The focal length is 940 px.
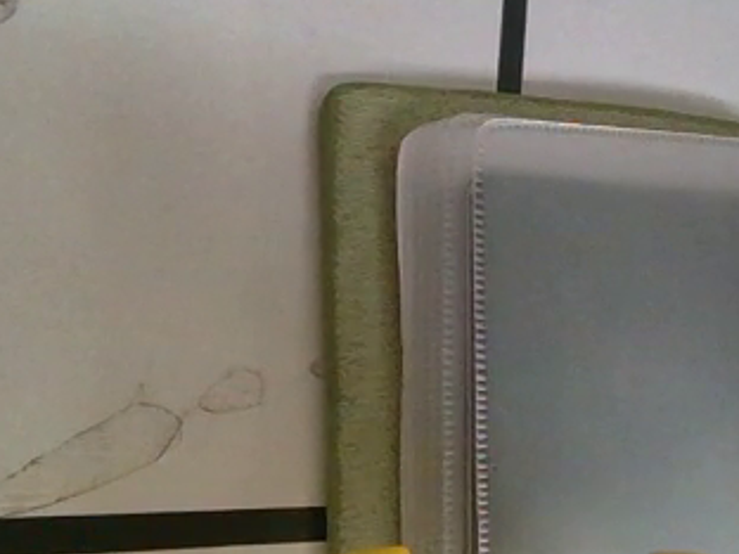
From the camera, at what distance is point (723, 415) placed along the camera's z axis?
0.403 ft

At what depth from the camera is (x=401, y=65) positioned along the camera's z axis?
0.384 ft

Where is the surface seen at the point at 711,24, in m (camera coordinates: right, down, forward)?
(0.054, -0.040, 0.141)

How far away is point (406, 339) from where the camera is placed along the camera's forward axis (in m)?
0.110

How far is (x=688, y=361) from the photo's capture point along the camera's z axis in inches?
4.74

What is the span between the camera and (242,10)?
4.27 inches

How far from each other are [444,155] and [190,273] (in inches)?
1.24

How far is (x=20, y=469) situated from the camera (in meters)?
0.098

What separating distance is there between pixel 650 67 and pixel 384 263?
0.179 ft

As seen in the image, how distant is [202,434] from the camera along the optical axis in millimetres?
106

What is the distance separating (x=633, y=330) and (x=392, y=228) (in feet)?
0.111

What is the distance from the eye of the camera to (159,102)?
0.104 meters

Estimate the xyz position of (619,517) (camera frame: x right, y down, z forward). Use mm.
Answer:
(31, 30, 115)

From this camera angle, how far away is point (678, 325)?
0.120 metres

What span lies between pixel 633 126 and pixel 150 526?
0.080m

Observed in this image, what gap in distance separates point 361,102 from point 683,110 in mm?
55

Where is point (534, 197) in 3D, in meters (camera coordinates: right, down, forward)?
(0.020, -0.010, 0.112)

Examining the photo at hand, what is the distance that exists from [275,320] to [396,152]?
0.081ft
